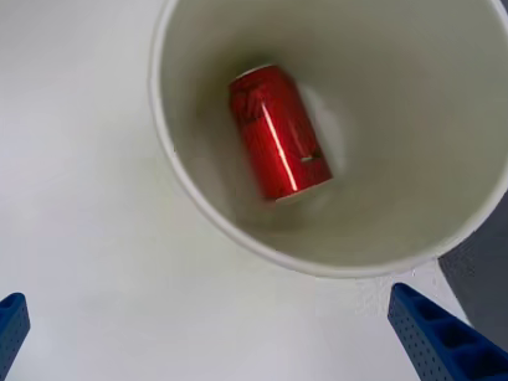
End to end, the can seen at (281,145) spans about 12.2 centimetres.
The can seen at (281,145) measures 5.9 centimetres across.
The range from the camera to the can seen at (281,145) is 41.3 centimetres.
